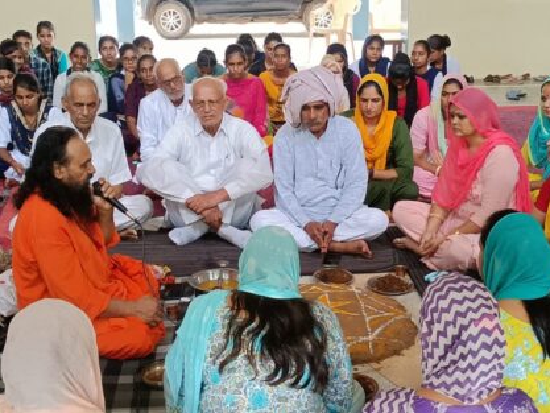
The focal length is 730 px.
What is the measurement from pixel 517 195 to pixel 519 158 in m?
0.19

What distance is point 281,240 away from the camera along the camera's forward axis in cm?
190

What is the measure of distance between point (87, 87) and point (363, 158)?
160 cm

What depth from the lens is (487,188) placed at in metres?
3.63

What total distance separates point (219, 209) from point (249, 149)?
400mm

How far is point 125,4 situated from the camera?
11.6 m

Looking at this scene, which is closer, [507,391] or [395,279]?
[507,391]

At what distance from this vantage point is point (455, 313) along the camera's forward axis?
163 cm

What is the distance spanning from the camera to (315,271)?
3752 millimetres

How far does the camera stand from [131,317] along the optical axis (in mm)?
2878

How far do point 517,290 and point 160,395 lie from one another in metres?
1.37

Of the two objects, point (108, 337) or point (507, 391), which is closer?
point (507, 391)

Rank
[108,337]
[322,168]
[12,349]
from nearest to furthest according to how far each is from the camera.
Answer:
[12,349] < [108,337] < [322,168]

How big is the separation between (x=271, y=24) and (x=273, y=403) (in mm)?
11394

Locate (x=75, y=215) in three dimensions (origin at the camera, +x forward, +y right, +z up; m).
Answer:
(2.75, -0.74, -0.03)

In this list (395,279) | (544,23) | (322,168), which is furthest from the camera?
(544,23)

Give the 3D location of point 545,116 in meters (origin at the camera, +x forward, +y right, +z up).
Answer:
(4.80, 1.81, 0.60)

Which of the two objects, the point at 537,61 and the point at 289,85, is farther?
the point at 537,61

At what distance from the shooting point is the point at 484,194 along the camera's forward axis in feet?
12.0

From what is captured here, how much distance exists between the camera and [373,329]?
309 cm

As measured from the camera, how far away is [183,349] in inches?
73.4

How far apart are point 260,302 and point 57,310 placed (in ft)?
1.55

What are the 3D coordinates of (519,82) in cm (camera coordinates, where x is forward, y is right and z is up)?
(1120, 380, 193)
